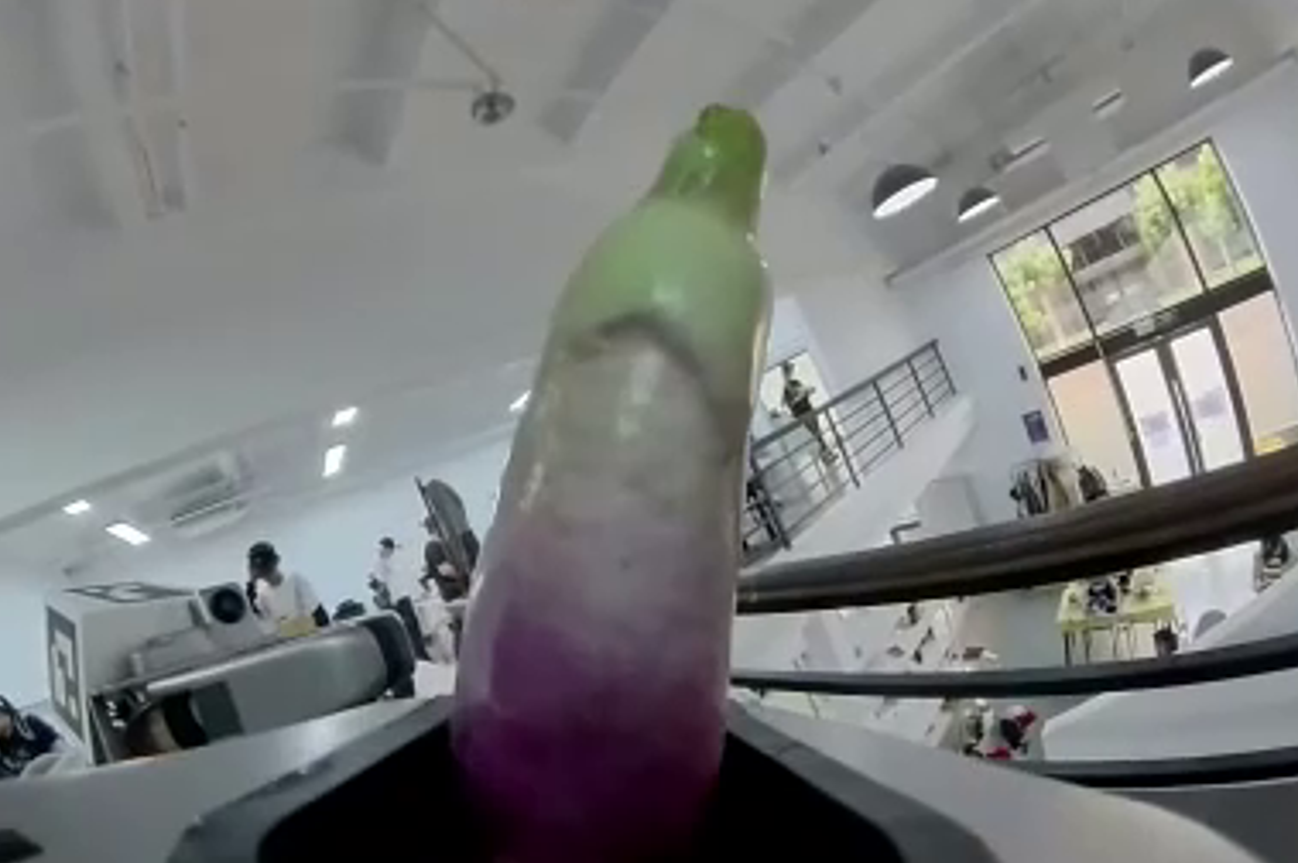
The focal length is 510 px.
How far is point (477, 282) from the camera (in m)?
2.832
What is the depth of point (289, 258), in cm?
226.8
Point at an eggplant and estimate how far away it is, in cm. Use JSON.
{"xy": [601, 611], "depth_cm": 7.3}
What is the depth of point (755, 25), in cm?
265.8
